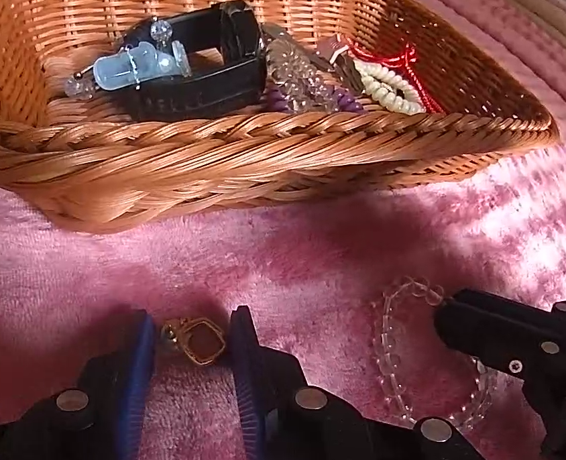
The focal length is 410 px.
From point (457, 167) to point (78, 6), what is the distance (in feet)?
0.736

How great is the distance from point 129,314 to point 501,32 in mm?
791

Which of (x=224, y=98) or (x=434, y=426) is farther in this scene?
(x=224, y=98)

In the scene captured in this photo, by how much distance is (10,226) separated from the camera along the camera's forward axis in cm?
12.1

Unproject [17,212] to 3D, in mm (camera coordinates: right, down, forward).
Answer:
(-94, -6, 125)

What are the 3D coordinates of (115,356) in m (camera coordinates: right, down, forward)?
(-0.039, 0.031, 0.091)

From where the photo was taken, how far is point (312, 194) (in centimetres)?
17.1

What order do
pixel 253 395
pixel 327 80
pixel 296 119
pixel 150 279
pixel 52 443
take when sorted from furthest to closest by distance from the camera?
pixel 327 80 → pixel 150 279 → pixel 296 119 → pixel 253 395 → pixel 52 443

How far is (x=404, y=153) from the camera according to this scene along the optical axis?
12.2 centimetres

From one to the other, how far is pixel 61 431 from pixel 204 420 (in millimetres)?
48

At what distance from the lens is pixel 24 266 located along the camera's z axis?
0.114 meters

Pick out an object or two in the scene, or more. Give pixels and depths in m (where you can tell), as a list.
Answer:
- bracelet (395, 367)
- wicker basket (74, 173): 0.076 m
- black watch (194, 72)

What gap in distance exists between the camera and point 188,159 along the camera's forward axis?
3.44 inches

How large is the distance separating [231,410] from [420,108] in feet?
0.654

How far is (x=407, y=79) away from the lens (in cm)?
25.1

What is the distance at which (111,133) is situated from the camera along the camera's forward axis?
0.261ft

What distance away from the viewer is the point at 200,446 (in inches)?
3.86

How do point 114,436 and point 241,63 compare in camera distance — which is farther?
point 241,63
